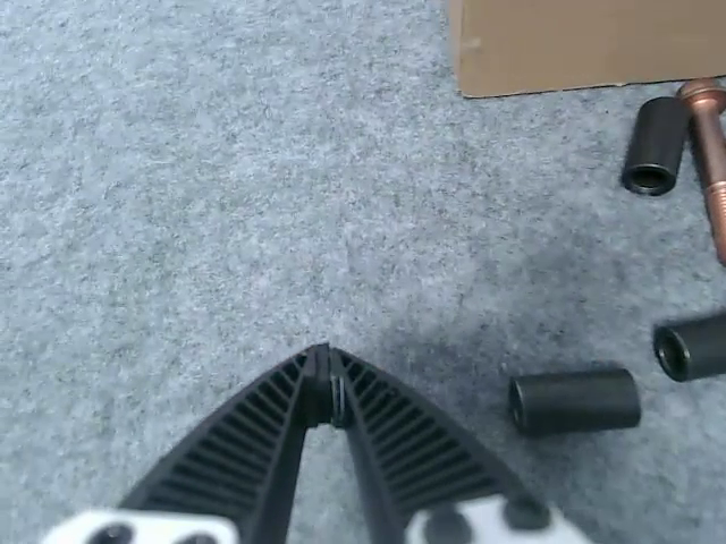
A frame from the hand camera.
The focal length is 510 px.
**Question:** Let me know the depth of the spot at (373, 150).
**Answer:** The depth is 0.222 m.

**Question:** Farther one, the spot at (438, 177) or the spot at (150, 520)?
**Answer:** The spot at (438, 177) is further away.

**Question:** So is the spot at (38, 69) further from the camera than 0.13 m, would you say?
**Answer:** Yes.

**Question:** I'd like the distance from the camera to the spot at (403, 16).
**Answer:** Somewhere near 0.258 m.

